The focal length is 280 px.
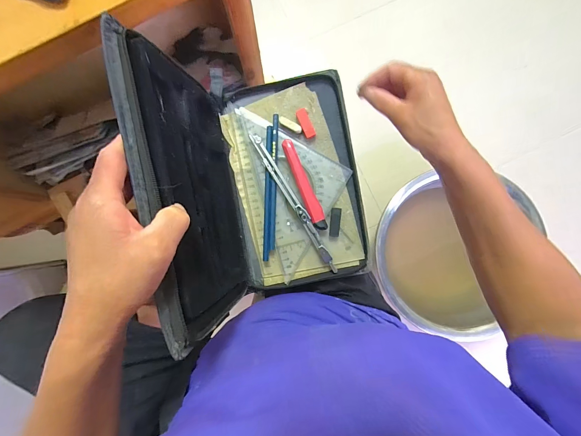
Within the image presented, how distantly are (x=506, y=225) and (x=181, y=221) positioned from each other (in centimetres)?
29.2

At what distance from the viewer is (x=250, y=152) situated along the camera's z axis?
371 millimetres

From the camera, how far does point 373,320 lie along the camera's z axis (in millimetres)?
355

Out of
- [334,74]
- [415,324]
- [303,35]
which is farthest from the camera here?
[303,35]

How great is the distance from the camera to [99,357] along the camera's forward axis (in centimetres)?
17.9

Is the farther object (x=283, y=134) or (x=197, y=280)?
(x=283, y=134)

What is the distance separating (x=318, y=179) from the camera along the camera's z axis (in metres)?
0.368

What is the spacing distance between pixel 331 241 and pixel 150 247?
24.3 centimetres

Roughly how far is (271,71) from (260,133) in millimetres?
1036

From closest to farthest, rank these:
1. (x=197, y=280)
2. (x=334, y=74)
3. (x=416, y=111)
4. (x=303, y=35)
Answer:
(x=197, y=280)
(x=416, y=111)
(x=334, y=74)
(x=303, y=35)

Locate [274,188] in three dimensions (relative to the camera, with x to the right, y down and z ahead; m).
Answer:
(-0.021, -0.039, 0.362)

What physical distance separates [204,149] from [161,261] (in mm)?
164

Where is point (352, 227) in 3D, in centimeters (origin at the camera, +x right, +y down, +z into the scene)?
(8.2, 1.3, 37.0)

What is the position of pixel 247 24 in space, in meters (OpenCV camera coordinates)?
(-0.062, -0.279, 0.404)

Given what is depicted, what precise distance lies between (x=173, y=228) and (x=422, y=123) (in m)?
0.252

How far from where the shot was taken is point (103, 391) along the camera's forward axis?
0.193 metres

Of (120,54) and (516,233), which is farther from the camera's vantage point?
(516,233)

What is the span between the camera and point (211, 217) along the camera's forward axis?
298mm

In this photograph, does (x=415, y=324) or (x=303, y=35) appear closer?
(x=415, y=324)

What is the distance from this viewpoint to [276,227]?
0.375 metres

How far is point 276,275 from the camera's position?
0.376 m

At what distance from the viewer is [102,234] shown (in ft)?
0.567

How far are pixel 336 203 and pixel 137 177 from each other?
240mm
